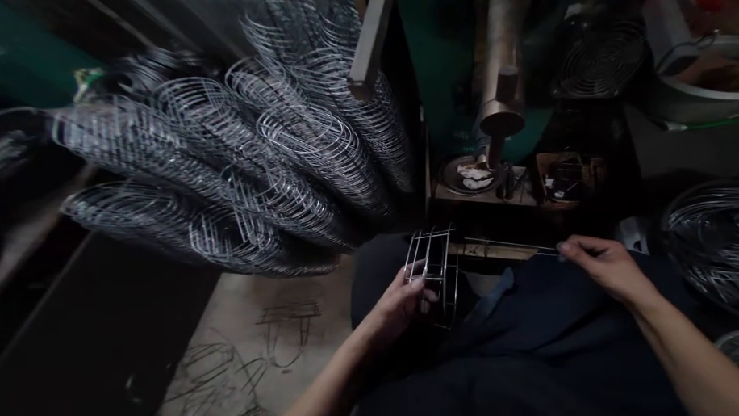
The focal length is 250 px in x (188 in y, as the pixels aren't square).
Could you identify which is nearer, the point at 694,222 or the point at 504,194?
the point at 694,222

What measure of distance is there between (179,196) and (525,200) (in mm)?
945

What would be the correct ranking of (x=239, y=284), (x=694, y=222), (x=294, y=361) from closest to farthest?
(x=694, y=222), (x=294, y=361), (x=239, y=284)

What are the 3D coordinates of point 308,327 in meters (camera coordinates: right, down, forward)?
(-0.217, 0.601, 1.050)

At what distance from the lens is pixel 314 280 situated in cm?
110.4

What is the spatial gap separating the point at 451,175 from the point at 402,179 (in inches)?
8.02

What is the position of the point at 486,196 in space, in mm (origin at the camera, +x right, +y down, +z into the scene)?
(400, -54, 804)

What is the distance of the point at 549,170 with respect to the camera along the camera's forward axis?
0.739 meters

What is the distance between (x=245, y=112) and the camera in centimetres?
66.6

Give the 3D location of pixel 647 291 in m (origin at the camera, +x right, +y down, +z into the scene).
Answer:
(0.310, 0.127, 0.212)

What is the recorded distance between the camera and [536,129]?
64.8 centimetres

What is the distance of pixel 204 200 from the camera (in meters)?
0.869

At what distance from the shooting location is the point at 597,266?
24.1 centimetres

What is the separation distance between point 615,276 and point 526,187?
2.028ft

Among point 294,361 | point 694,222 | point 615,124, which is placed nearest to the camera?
point 694,222

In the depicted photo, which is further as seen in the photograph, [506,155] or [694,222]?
[506,155]

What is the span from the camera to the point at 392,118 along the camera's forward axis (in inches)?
24.60

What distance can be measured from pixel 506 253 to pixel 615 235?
1.091ft

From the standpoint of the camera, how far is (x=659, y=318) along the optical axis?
0.669 ft

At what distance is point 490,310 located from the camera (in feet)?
1.527

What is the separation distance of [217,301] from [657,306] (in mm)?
1461

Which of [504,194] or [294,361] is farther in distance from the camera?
[294,361]

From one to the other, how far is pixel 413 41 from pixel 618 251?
0.619 m
